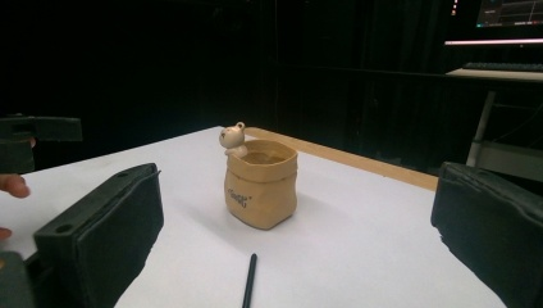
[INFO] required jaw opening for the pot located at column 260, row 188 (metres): 0.077
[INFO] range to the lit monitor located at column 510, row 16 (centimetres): 126.8
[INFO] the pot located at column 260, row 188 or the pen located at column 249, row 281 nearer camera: pen
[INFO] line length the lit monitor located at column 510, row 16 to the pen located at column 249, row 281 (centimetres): 169.0
